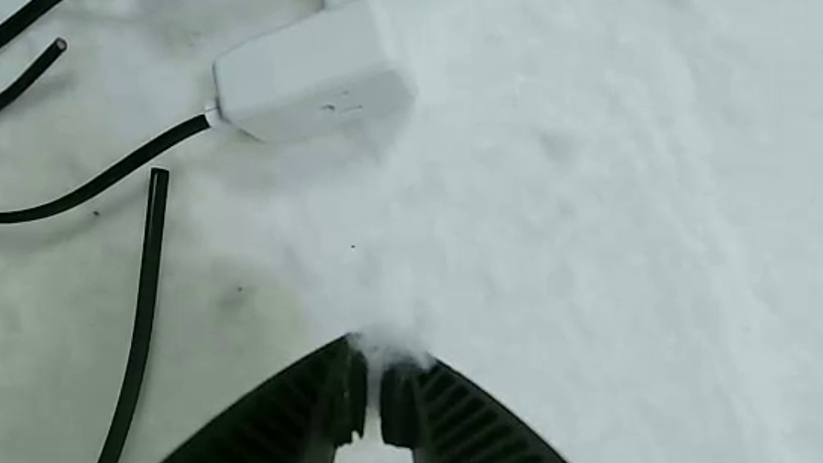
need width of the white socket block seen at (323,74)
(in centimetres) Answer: 3.0
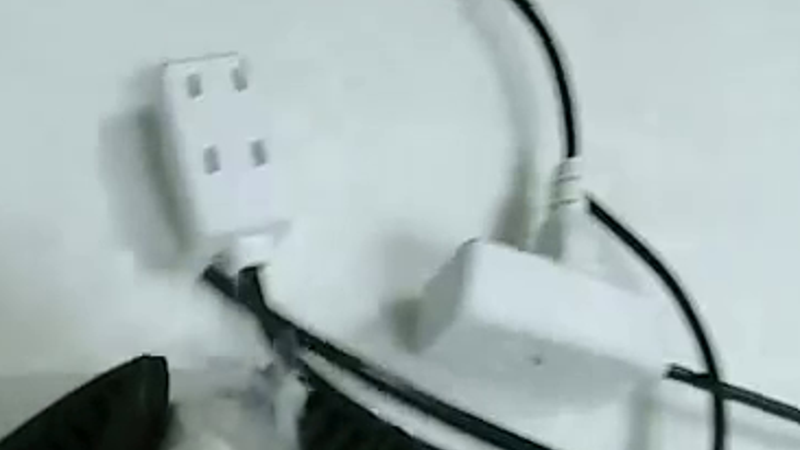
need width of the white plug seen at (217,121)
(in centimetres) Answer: 2.7
